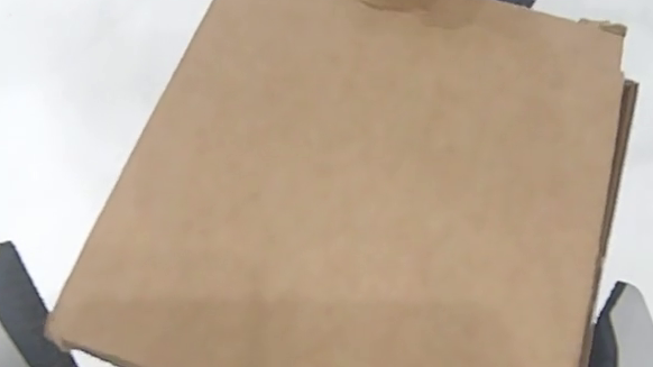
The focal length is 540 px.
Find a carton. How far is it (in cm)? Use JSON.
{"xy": [368, 201], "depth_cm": 10.2}
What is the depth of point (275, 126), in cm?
10.6
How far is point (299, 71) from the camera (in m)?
0.11
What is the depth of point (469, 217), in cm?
10.1
